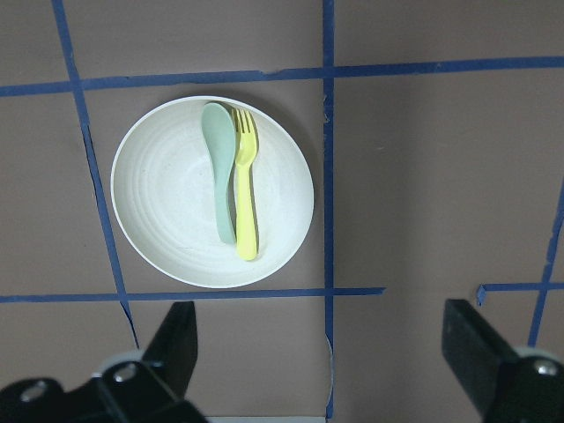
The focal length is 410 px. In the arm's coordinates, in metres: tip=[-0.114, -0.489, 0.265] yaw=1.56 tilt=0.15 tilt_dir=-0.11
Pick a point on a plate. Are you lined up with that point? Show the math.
Plate: at (161, 169)
Going straight down, the gripper lands at: (309, 155)
Gap right in the image ≈ -0.151 m
Gap up in the image ≈ -0.012 m
Image right, in the arm's axes = (cos(yaw), sin(yaw)) = (cos(1.56), sin(1.56)) = (0.011, 1.000)
Image up, in the arm's axes = (-sin(yaw), cos(yaw)) = (-1.000, 0.011)
Move = gap right × image right + gap up × image up = -0.151 × (0.011, 1.000) + (-0.012) × (-1.000, 0.011) = (0.010, -0.151) m
Goal = tip + move = (-0.114, -0.489) + (0.010, -0.151) = (-0.104, -0.640) m
Distance to move = √(0.010² + (-0.151)²) = 0.151 m
Lined up (within 0.02 m)? 0.151 ≥ 0.02, so no
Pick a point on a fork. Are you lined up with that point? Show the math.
Fork: at (243, 121)
Going straight down, the gripper lands at: (309, 155)
Gap right in the image ≈ -0.061 m
Gap up in the image ≈ 0.036 m
Image right, in the arm's axes = (cos(yaw), sin(yaw)) = (cos(1.56), sin(1.56)) = (0.011, 1.000)
Image up, in the arm's axes = (-sin(yaw), cos(yaw)) = (-1.000, 0.011)
Move = gap right × image right + gap up × image up = -0.061 × (0.011, 1.000) + 0.036 × (-1.000, 0.011) = (-0.037, -0.061) m
Goal = tip + move = (-0.114, -0.489) + (-0.037, -0.061) = (-0.151, -0.550) m
Distance to move = √((-0.037)² + (-0.061)²) = 0.071 m
Lined up (within 0.02 m)? 0.071 ≥ 0.02, so no
